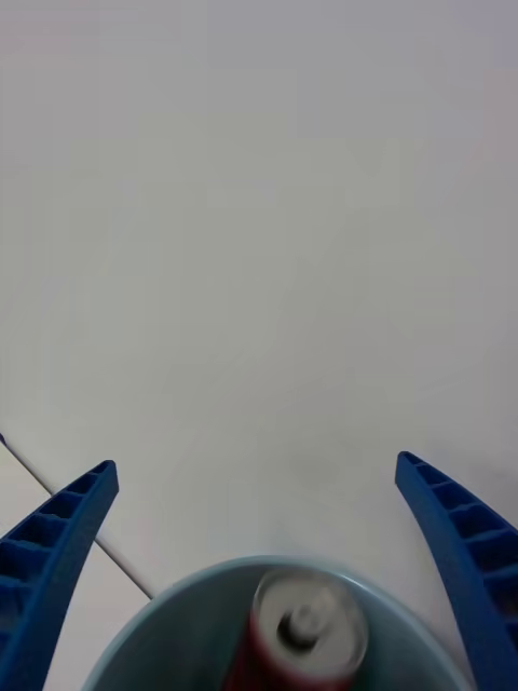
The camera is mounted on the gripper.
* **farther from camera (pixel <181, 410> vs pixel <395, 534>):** pixel <181, 410>
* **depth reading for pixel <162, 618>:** 8.1 in
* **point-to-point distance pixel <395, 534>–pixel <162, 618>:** 4.7 in
